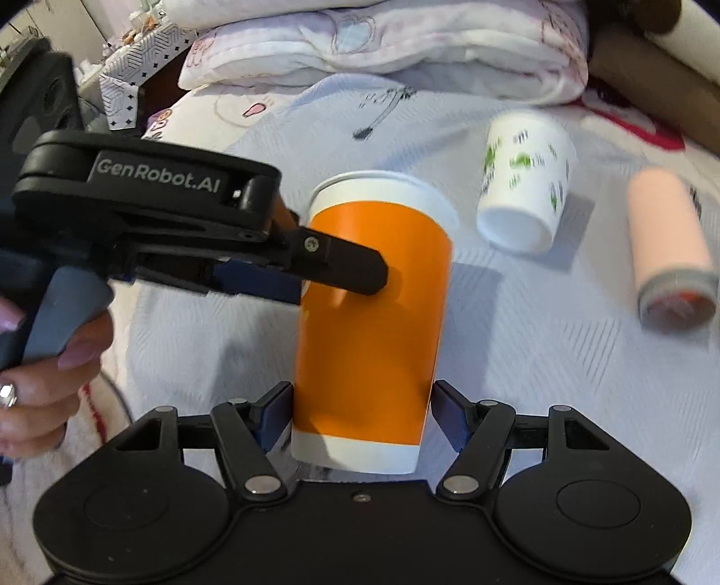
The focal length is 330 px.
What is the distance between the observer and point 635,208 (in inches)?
6.84

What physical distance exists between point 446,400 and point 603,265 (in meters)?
0.176

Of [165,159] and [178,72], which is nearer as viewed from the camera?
[165,159]

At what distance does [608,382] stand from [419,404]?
13.5cm

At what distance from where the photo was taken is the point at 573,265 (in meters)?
0.201

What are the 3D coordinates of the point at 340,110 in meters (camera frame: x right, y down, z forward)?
(-0.025, -0.238, 0.340)

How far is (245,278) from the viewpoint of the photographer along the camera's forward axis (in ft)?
0.568

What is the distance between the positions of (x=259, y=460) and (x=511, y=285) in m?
0.193

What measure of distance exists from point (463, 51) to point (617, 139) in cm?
19.8

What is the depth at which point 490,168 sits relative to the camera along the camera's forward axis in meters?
0.196

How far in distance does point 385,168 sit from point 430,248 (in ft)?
0.569

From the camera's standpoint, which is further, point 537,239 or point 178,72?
point 178,72

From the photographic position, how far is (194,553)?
0.121 ft

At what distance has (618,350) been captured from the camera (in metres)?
0.169

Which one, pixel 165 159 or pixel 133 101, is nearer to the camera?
pixel 165 159

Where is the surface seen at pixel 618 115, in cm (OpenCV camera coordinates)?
(33.1, -25.7, 27.9)

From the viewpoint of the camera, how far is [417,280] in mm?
125

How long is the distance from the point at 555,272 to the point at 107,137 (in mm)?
243

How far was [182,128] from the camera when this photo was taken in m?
0.457

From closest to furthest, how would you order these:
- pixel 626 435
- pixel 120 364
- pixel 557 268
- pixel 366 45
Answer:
pixel 626 435 → pixel 557 268 → pixel 120 364 → pixel 366 45

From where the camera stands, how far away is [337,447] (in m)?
0.119

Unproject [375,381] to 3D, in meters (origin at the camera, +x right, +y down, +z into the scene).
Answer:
(0.005, 0.024, 0.119)

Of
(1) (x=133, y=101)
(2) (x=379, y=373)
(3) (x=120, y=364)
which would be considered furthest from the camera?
(1) (x=133, y=101)
